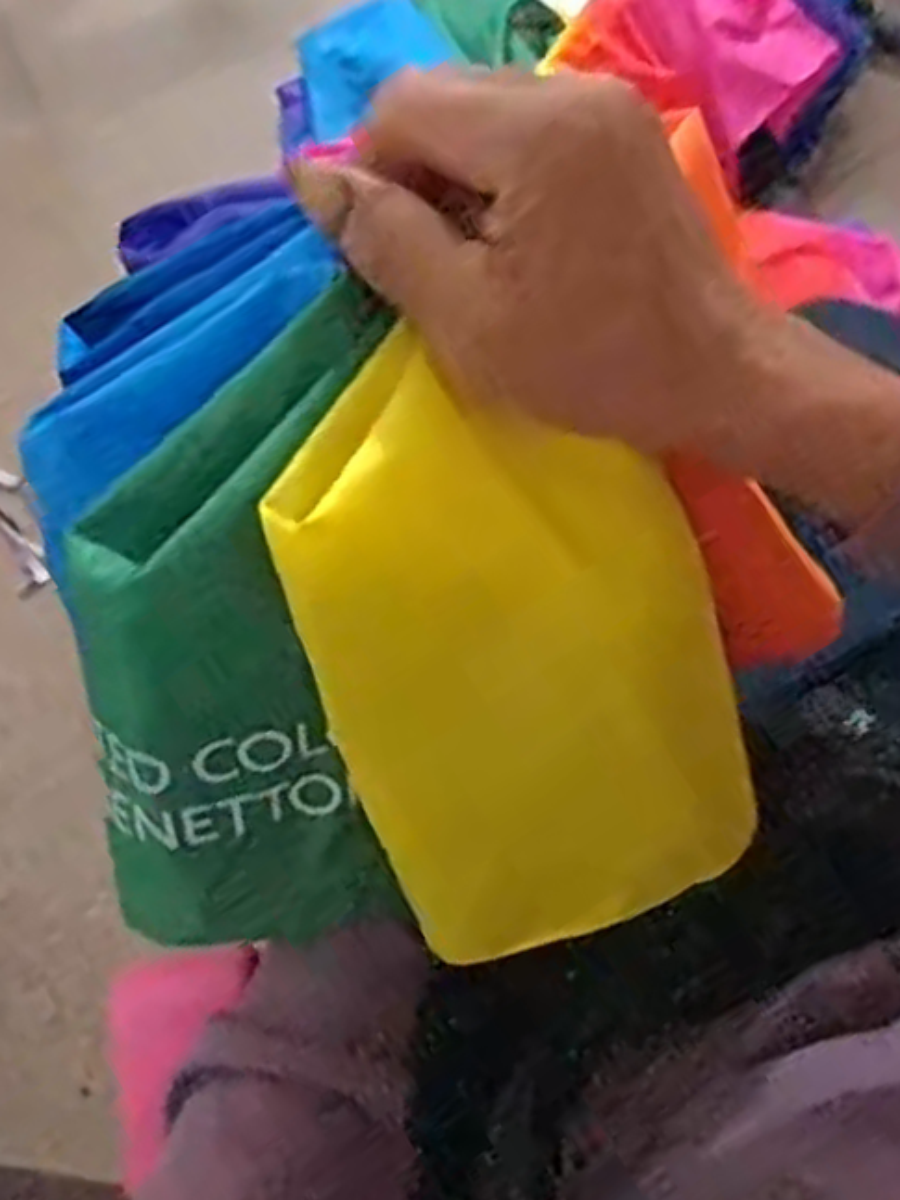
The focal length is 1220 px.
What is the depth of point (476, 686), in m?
0.352
